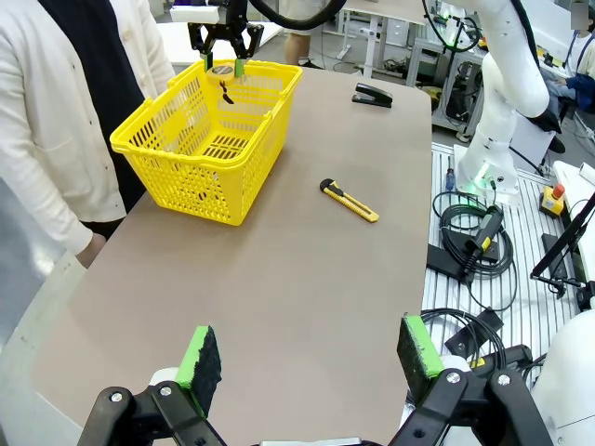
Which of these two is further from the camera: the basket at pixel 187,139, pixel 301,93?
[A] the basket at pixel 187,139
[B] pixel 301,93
B
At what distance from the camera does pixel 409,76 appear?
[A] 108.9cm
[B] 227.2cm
B
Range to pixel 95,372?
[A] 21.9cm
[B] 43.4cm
B
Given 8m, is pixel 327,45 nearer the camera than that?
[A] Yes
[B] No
A
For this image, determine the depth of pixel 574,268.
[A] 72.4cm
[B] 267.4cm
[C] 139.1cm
A
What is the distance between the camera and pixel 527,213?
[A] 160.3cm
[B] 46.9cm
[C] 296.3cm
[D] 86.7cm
D
